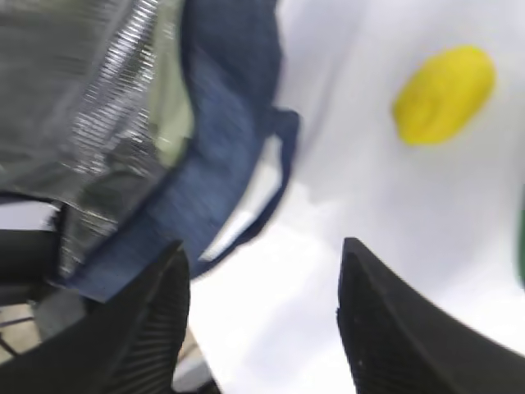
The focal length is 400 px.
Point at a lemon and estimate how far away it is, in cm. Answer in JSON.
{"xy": [443, 93], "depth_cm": 25.0}
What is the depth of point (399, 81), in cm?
30.2
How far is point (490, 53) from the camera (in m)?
0.264
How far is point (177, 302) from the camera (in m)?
0.105
